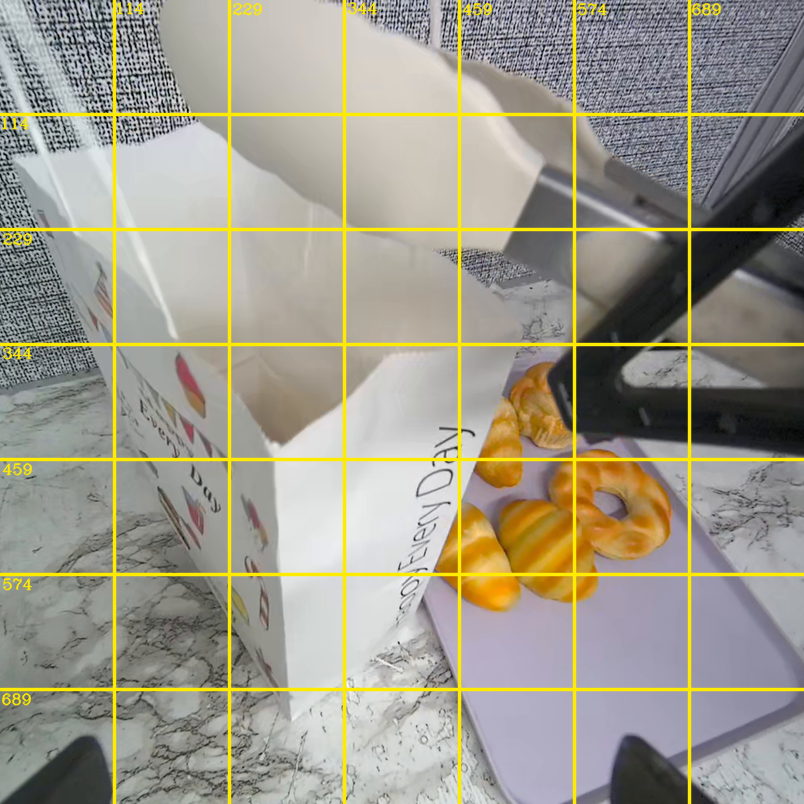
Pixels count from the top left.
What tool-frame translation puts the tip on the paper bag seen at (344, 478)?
To get to the paper bag seen at (344, 478): 0 centimetres to the left, 0 centimetres up and 11 centimetres forward.
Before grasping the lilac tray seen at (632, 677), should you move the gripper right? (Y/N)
Y
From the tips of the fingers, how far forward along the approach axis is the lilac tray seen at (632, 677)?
22 centimetres ahead.
